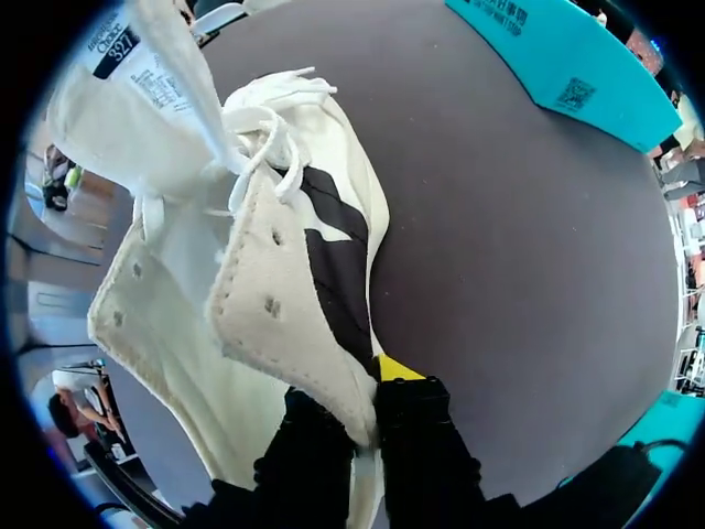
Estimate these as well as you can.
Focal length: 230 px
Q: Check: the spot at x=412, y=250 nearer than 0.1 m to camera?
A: No.
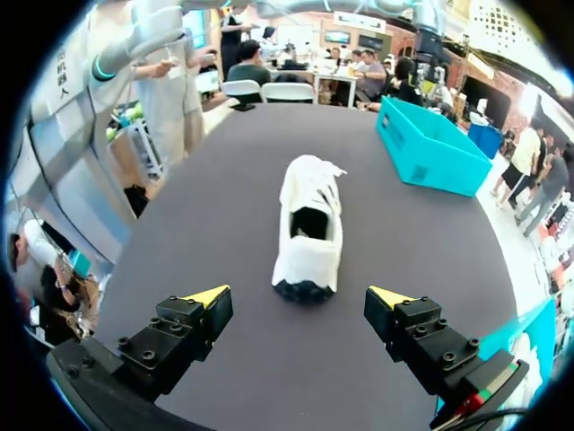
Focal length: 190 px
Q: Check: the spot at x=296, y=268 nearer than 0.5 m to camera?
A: Yes.
